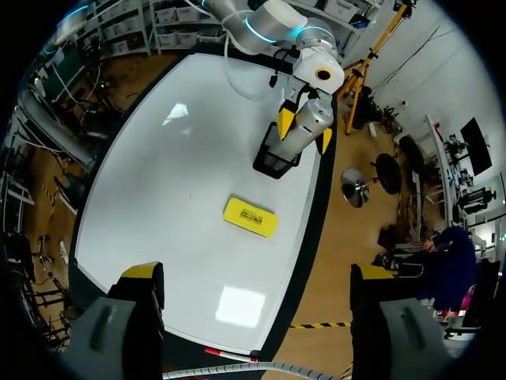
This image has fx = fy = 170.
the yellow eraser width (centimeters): 5
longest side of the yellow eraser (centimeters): 11
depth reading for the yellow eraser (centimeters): 33
